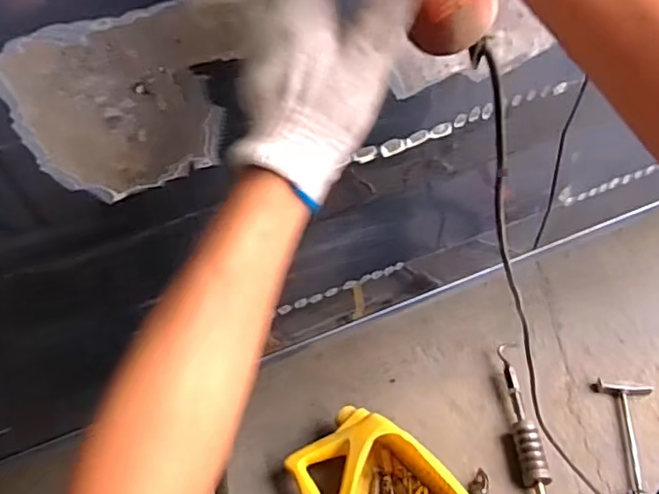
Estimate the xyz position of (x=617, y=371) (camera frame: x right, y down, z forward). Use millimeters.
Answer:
(569, 246, 1113)

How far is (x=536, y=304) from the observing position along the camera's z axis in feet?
3.912

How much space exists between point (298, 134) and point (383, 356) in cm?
89.9

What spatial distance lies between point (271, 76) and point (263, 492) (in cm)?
86.3

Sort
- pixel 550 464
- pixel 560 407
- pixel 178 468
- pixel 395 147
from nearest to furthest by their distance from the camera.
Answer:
pixel 178 468 → pixel 395 147 → pixel 550 464 → pixel 560 407

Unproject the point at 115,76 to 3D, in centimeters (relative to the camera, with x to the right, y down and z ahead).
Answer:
(-14.8, -11.6, 43.9)

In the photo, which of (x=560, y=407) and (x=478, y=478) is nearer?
(x=478, y=478)

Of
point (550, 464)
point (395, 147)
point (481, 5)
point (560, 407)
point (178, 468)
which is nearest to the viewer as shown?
point (178, 468)

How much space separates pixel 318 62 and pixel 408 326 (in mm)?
959

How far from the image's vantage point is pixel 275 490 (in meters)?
1.012

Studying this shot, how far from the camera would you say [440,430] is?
1.049 m

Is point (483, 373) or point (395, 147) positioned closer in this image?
point (395, 147)

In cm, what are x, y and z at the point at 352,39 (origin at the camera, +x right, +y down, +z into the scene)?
(1.3, -10.5, 31.9)

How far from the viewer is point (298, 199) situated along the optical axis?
33.5 cm

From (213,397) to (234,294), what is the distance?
57mm

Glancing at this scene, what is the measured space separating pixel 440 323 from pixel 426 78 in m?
0.766

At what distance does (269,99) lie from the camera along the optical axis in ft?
1.090

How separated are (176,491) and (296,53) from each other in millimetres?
236

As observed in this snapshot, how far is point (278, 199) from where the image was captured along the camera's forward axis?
0.326 metres

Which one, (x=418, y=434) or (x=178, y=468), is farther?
(x=418, y=434)

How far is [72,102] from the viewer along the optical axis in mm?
448

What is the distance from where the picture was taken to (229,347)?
31.9cm

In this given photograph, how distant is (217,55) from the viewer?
18.02 inches
